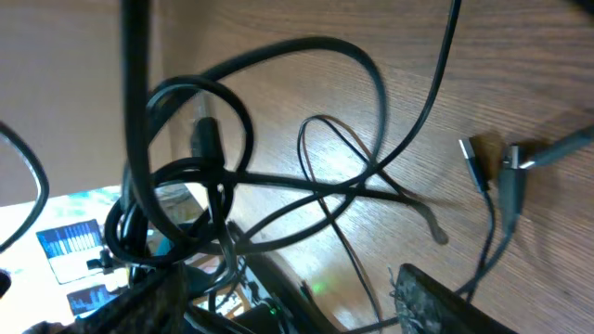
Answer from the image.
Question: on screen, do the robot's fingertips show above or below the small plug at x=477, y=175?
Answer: Below

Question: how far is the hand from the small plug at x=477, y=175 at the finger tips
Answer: Roughly 14.9 centimetres

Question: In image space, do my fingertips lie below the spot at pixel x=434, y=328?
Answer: No

